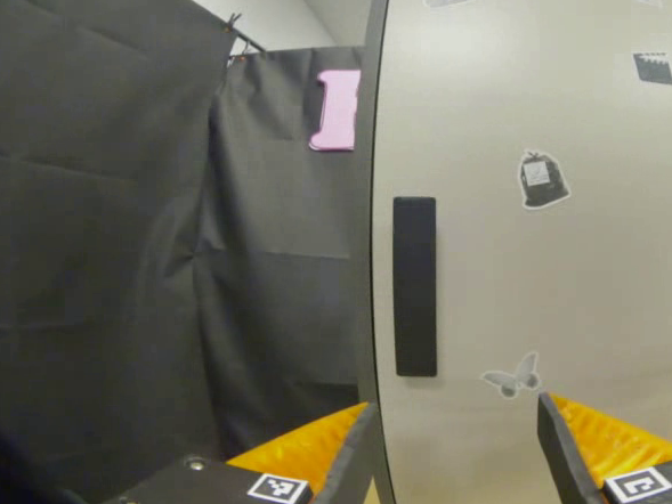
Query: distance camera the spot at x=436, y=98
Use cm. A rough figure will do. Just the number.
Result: 26
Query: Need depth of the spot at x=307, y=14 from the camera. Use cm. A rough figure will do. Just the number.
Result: 209
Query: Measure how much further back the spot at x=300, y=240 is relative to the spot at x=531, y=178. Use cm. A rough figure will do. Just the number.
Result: 74
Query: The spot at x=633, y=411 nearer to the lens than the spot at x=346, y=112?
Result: yes
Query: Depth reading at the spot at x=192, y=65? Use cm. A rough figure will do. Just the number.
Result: 97
